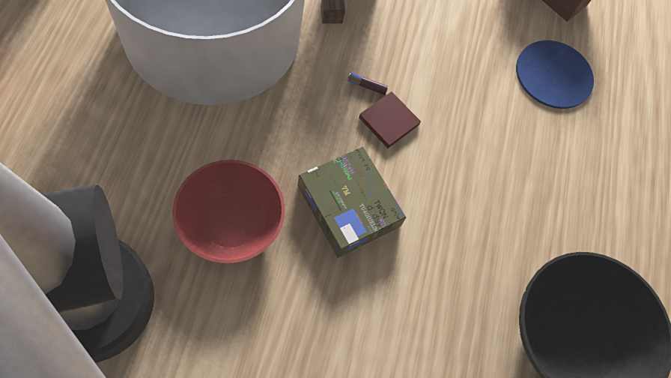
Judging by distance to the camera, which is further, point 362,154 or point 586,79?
point 586,79

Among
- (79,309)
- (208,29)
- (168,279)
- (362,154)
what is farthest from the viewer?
(208,29)

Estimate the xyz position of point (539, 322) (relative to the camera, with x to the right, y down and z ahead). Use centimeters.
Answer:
(19.4, 12.6, 57.9)

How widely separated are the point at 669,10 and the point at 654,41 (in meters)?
0.060

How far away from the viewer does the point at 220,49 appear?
0.553 metres

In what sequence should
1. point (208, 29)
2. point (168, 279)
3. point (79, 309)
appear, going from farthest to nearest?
1. point (208, 29)
2. point (168, 279)
3. point (79, 309)

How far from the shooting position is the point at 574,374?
563 mm

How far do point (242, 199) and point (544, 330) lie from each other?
315 millimetres

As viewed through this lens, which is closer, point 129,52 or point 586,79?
point 129,52

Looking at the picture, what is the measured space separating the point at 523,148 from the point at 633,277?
0.173 m

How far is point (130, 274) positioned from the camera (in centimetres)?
52.5

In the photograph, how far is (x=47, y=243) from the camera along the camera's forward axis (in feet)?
1.097

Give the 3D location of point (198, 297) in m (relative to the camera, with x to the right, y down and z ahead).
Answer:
(-0.125, 0.099, 0.558)

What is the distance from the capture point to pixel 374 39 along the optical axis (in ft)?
2.290

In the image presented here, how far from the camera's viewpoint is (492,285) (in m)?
0.594

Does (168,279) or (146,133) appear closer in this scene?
(168,279)

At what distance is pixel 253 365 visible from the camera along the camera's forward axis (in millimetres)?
539

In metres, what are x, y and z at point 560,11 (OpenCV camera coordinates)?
(0.273, -0.215, 0.739)

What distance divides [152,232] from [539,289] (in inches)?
14.62

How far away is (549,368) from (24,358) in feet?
1.552

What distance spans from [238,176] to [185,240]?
85 mm

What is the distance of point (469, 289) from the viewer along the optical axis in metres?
0.590

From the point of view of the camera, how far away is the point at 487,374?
22.00 inches
